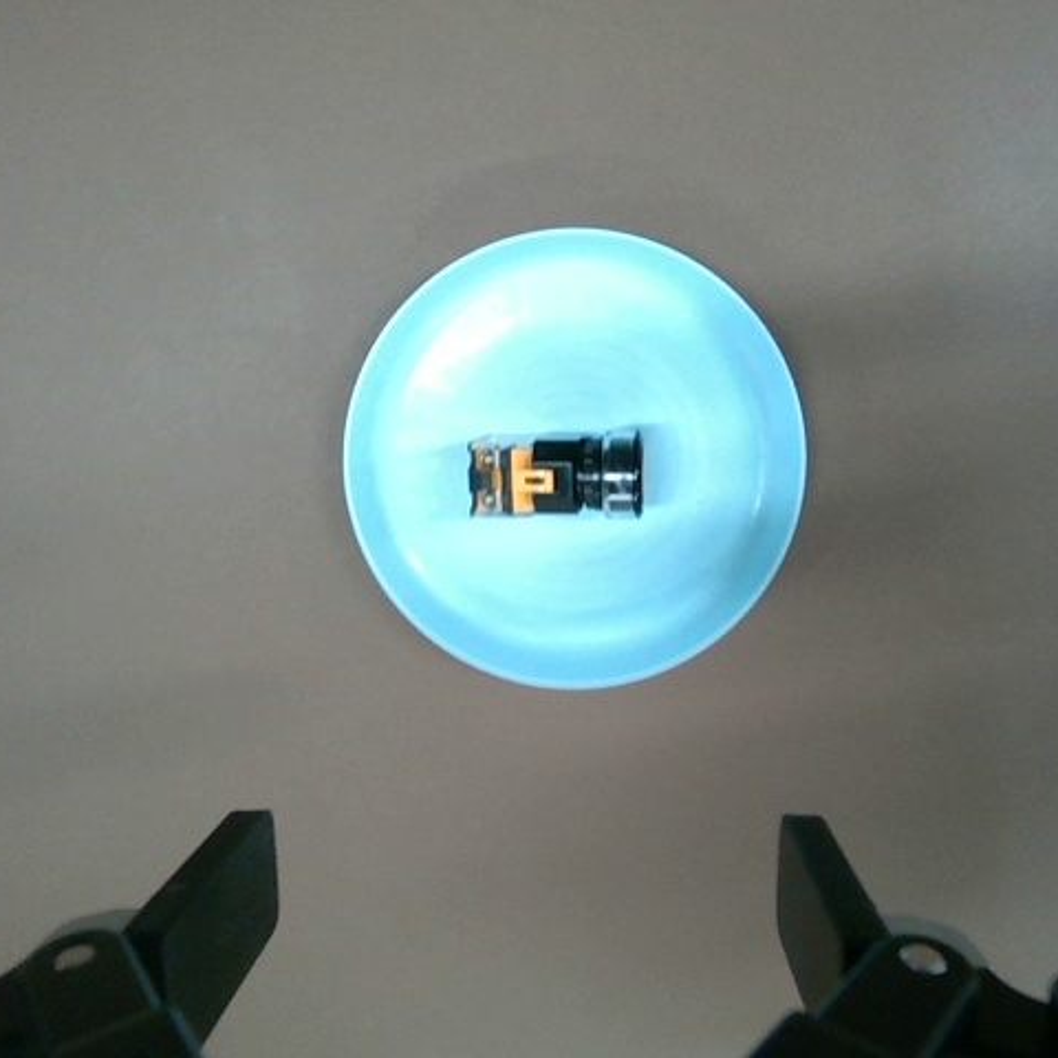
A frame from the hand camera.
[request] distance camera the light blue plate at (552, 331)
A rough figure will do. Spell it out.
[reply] Thirty-four centimetres.
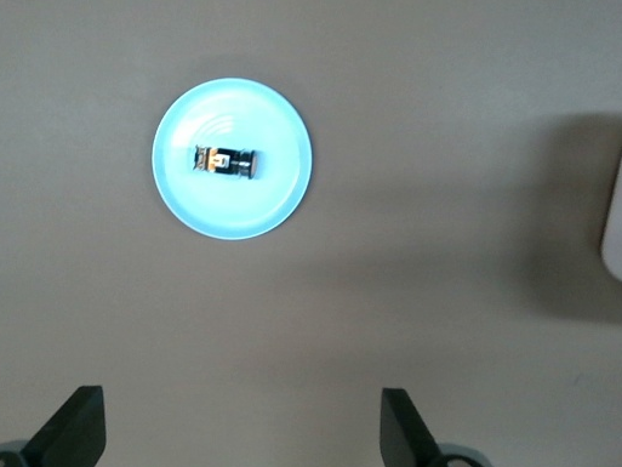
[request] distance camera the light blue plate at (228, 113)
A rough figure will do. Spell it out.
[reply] Fifty-five centimetres.
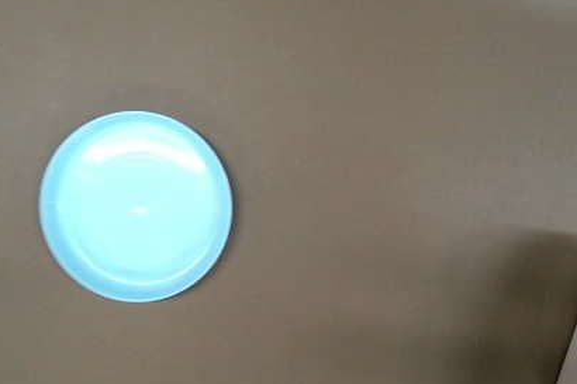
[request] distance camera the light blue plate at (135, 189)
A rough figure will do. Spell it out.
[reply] Fifty-four centimetres.
